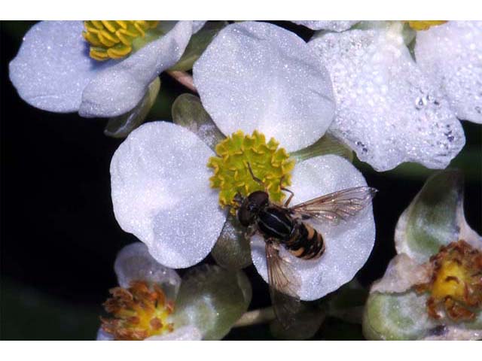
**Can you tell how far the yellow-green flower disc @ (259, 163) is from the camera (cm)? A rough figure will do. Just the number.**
17

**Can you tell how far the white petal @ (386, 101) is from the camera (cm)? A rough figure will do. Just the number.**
17

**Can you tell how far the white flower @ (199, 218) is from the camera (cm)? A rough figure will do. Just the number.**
17

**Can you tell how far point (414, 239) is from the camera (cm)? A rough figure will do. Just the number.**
17

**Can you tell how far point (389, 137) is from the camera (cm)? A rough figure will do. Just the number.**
17

